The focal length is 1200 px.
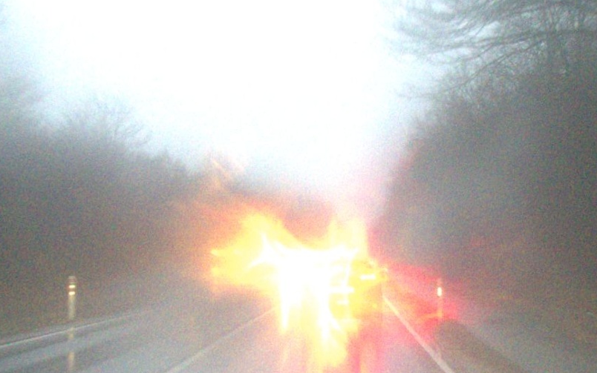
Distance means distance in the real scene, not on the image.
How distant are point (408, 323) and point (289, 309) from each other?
2.47m

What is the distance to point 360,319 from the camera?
24.5 metres

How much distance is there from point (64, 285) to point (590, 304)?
21498 mm

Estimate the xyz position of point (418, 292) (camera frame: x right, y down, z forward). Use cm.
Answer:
(297, 252, 2953)

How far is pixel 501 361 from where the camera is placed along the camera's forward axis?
59.6 feet

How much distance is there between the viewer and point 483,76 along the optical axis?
32.5 metres

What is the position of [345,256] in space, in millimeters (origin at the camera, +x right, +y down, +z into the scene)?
(967, 1370, 24574)

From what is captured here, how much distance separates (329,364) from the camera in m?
24.4

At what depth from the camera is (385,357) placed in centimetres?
2432

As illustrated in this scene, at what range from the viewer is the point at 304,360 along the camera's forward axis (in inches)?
960

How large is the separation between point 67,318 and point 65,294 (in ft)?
1.92

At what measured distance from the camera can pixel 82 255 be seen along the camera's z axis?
30.2 metres

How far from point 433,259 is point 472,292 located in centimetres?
124

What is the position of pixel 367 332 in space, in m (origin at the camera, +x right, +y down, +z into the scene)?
(1.42, 2.87, 24.50)

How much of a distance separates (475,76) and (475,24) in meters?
4.89

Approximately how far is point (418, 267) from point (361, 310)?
531cm

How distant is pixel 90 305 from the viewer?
99.1 feet

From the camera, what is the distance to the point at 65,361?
98.4 feet
